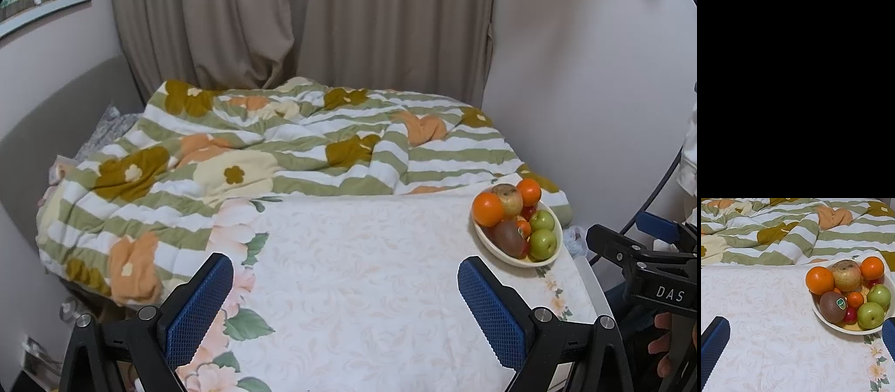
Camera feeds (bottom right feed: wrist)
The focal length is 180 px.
Input: Set the gripper width for the kiwi at pixel (832, 306): how wide is it in centimetres? Roughly is fine.
Output: 6 cm.
Input: In three-dimensional space, how far apart are the table at pixel (774, 361) and the small mandarin at pixel (856, 299) in centimetres? Roughly is fine.
Output: 20 cm.
Input: Guess how far the russet apple at pixel (845, 275) is from the lens. (Unit: centimetres) Roughly is fine.
Output: 37 cm.
Input: Looking at the picture, what's the actual width of the russet apple at pixel (845, 275) in centimetres? Roughly is fine.
Output: 6 cm.
